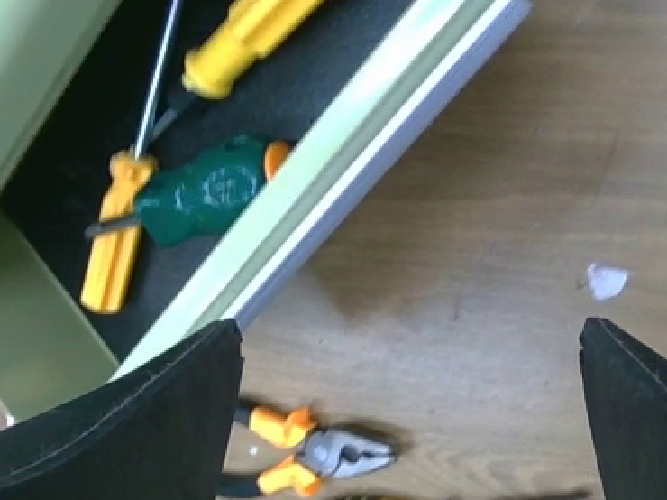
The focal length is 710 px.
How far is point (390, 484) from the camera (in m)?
0.36
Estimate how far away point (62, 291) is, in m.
0.32
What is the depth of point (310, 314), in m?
0.37
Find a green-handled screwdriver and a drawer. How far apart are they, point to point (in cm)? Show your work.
Green-handled screwdriver: at (193, 199), depth ≈ 24.4 cm
Drawer: at (354, 85), depth ≈ 18.4 cm
Offset across the image ≈ 6.8 cm
Depth offset = 24.4 - 18.4 = 6.0 cm
Distance = sqrt(offset across the image^2 + depth offset^2) = sqrt(6.8^2 + 6.0^2) = 9.1 cm
